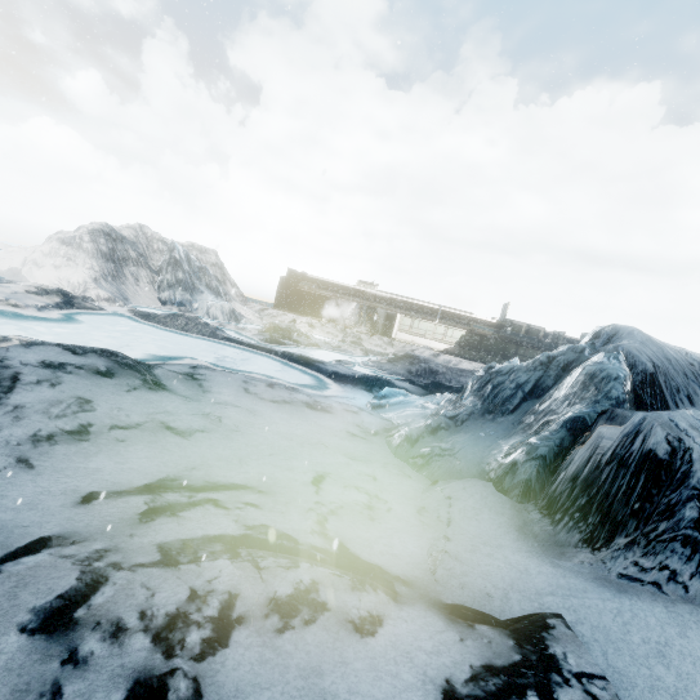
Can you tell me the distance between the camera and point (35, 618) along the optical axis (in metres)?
3.63

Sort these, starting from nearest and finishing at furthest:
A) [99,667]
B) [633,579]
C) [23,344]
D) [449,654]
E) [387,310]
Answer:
1. [99,667]
2. [449,654]
3. [633,579]
4. [23,344]
5. [387,310]

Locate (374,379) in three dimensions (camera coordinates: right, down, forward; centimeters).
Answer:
(116, 154, 2052)

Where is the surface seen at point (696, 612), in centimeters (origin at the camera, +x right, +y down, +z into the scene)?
(434, 332, 529)

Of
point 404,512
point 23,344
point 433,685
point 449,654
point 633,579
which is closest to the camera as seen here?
point 433,685

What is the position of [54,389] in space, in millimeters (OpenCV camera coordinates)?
(-6894, 950, 9182)

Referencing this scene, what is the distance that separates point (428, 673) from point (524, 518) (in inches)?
191

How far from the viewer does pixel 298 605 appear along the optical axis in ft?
14.7

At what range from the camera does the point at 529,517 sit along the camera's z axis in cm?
824

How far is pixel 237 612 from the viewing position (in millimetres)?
4105

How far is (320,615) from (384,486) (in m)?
4.92

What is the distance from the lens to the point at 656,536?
20.3 ft

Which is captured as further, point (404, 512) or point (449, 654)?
point (404, 512)

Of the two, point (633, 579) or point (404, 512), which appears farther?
point (404, 512)

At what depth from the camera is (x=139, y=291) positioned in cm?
3123

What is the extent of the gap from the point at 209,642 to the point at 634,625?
5.10 meters

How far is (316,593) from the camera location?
4.72m

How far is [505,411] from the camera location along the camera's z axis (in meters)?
11.5

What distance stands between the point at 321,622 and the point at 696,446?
6.25 m

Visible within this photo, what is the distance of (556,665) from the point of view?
4.51 meters

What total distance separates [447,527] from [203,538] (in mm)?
4825

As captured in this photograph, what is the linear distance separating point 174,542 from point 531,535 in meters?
6.35

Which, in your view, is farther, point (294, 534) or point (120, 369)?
point (120, 369)
